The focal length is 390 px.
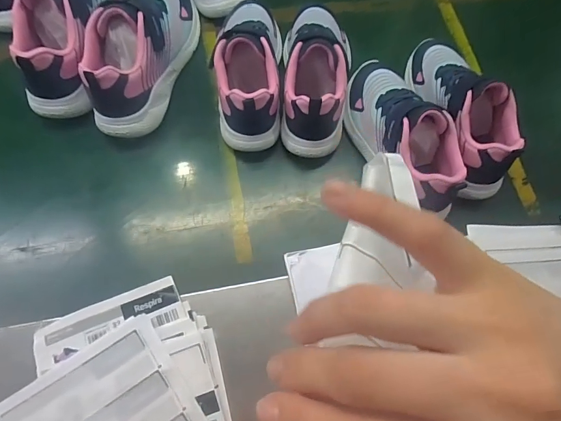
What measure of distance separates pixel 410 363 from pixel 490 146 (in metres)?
0.36

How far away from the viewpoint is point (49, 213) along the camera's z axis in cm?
45.4

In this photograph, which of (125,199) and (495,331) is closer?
(495,331)

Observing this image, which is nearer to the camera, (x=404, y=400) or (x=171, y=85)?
(x=404, y=400)

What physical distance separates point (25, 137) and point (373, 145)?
1.366 ft

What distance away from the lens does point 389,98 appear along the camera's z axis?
457mm

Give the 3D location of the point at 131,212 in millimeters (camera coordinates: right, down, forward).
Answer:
(-175, 2, 458)

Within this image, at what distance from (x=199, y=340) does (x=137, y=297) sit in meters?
0.08

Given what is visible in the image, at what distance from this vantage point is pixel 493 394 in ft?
0.34

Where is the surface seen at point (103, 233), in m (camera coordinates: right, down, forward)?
(-0.203, 0.027, 0.448)

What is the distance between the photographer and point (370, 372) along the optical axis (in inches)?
4.67

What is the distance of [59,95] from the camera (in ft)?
1.54

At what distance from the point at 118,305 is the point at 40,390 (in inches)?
3.71

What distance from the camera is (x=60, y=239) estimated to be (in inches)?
17.46

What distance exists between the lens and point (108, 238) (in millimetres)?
444

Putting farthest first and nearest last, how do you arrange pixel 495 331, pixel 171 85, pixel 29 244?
pixel 171 85
pixel 29 244
pixel 495 331

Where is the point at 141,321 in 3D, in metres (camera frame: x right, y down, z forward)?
(-0.132, 0.106, 0.368)

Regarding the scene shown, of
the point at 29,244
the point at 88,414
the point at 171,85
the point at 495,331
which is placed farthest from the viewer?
the point at 171,85

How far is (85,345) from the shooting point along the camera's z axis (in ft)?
1.19

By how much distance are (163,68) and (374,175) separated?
0.34 m

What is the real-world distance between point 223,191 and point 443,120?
256 millimetres

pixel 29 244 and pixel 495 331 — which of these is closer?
pixel 495 331

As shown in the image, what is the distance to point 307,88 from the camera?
466mm
